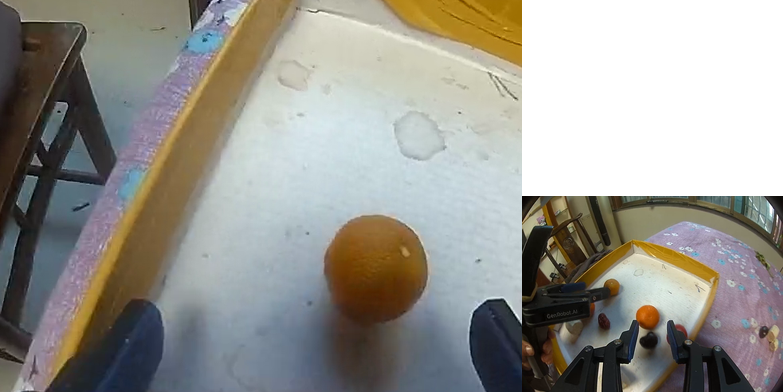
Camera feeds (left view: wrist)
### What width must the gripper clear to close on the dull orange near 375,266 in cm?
The estimated width of the dull orange near 375,266 is 3 cm.

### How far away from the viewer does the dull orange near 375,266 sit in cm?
The camera is separated from the dull orange near 375,266 by 13 cm.

